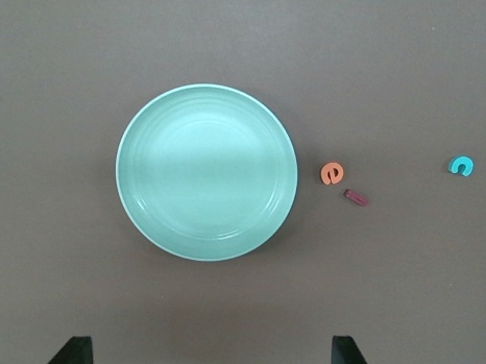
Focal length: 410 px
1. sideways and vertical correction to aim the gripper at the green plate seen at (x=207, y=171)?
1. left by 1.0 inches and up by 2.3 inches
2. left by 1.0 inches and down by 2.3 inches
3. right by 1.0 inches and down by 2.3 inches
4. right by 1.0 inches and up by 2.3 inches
1
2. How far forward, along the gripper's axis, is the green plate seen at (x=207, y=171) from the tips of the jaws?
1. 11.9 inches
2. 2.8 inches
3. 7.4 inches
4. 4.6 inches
1
